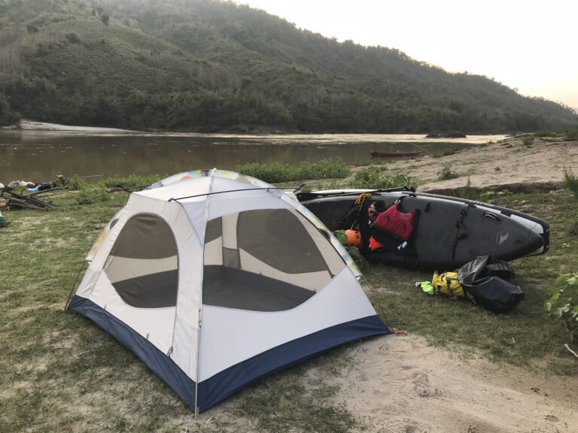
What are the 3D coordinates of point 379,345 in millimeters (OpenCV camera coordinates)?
(847, 1205, 3771)

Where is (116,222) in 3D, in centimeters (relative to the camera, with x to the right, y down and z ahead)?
(-189, 7, 442)

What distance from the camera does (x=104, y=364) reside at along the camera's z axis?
139 inches

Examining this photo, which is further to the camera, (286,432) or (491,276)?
(491,276)

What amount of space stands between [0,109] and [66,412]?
249 feet

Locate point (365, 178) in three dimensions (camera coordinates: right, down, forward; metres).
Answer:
(1.93, -0.96, 10.19)

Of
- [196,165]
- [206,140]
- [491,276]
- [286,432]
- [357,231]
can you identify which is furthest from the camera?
[206,140]

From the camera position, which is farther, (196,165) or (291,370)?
(196,165)

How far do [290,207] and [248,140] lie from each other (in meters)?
49.7

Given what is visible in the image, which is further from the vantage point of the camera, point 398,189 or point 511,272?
point 398,189

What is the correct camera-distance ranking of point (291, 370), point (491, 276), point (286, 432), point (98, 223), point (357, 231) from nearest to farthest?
1. point (286, 432)
2. point (291, 370)
3. point (491, 276)
4. point (357, 231)
5. point (98, 223)

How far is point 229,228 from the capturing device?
4.87 metres

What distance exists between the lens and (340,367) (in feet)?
11.3

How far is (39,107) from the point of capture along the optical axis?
242 feet

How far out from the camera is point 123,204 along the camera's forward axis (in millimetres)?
10352

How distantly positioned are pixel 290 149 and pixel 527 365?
122ft

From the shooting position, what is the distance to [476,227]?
5230mm

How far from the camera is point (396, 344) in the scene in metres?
3.77

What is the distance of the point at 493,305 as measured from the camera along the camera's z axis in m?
4.25

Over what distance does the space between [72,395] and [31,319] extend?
1646 millimetres

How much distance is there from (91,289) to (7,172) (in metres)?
19.9

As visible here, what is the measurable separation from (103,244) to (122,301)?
2.50ft

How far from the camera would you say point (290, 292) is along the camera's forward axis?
4207mm
